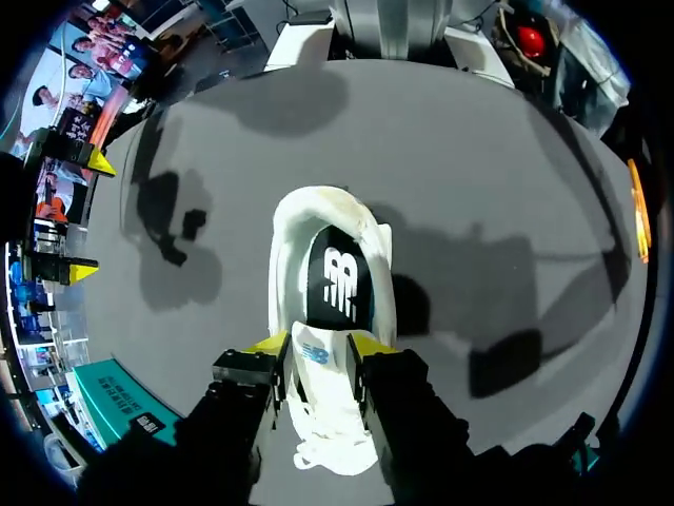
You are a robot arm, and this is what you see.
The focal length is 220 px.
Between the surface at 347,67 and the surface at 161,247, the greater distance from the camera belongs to the surface at 161,247.
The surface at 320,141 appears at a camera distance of 23.6 cm.
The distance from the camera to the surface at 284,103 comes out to 25.2 cm.
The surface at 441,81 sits 20.8 cm from the camera.
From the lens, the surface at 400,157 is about 21.6 cm away.
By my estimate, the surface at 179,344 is 26.1 cm from the camera.
